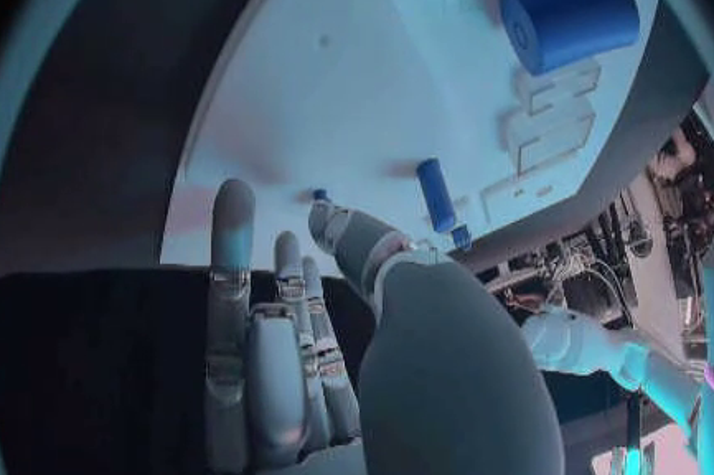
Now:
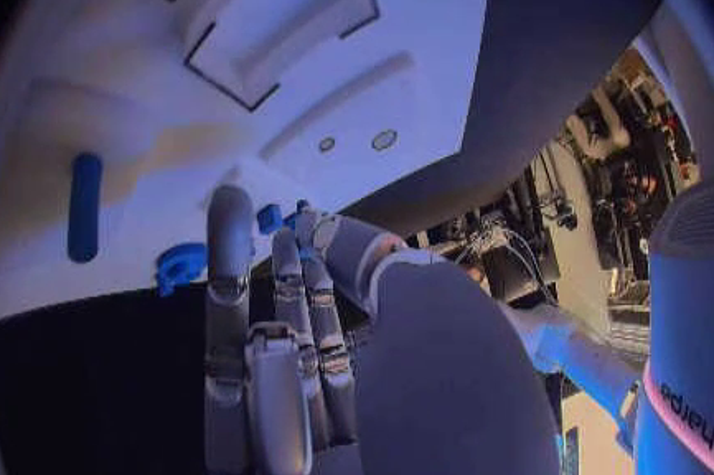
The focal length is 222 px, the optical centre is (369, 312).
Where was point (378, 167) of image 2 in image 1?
[526, 206]
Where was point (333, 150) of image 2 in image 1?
[515, 195]
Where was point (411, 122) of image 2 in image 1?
[556, 180]
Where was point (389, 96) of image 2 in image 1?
[555, 167]
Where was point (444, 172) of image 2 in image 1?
[557, 209]
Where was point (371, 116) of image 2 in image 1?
[543, 178]
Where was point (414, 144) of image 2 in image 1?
[551, 192]
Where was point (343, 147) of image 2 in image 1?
[520, 194]
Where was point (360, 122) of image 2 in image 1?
[536, 181]
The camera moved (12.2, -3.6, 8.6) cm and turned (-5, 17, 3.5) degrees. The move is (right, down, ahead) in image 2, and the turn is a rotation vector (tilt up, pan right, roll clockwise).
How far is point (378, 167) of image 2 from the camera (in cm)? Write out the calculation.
Same point in image 1: (526, 206)
Lens distortion: too large to triangulate
Depth by eye ≈ 21.1 cm
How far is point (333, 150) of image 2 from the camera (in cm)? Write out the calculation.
Same point in image 1: (515, 195)
Lens distortion: too large to triangulate
Depth by eye ≈ 15.5 cm
